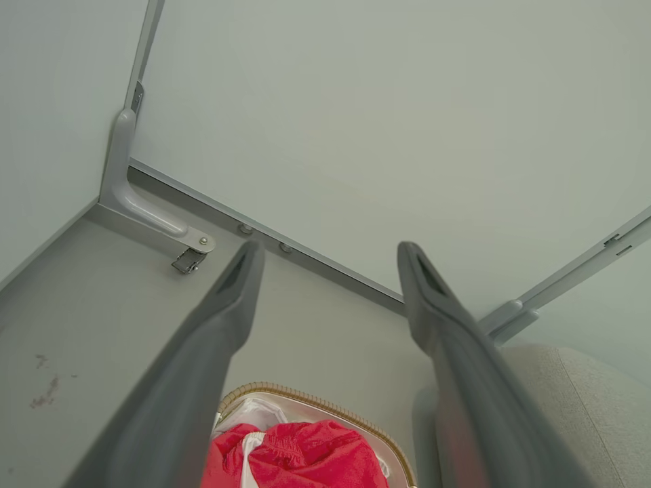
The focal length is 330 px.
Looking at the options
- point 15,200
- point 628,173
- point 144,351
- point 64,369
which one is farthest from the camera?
point 628,173

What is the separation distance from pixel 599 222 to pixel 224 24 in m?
0.82

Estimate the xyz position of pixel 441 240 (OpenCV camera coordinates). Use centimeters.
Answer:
(26.1, -0.9, 73.4)

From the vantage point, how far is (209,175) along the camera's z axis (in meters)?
0.66

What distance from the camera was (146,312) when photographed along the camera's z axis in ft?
1.82

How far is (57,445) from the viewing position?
1.280 ft

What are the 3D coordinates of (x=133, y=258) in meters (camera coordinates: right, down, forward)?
(-0.356, 0.026, 0.604)

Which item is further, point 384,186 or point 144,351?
point 384,186

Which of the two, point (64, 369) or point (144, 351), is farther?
point (144, 351)

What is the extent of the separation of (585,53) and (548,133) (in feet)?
0.44

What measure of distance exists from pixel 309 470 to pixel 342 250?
18.27 inches

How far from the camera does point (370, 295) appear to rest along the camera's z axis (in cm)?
90.3

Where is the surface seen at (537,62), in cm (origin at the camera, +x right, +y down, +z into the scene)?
(33.3, -28.6, 49.4)

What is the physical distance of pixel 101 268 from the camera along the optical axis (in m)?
0.56

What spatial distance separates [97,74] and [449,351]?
46.5 cm

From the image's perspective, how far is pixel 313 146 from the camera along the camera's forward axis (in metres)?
0.61

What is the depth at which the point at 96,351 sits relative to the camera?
47.9 cm

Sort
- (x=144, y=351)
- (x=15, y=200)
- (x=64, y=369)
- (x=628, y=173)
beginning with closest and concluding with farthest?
(x=15, y=200) → (x=64, y=369) → (x=144, y=351) → (x=628, y=173)

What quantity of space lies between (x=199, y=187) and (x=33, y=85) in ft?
1.32

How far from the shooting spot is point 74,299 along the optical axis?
0.51 meters

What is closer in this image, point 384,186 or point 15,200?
point 15,200

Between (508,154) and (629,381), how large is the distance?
0.45 meters

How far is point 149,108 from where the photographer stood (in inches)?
22.79
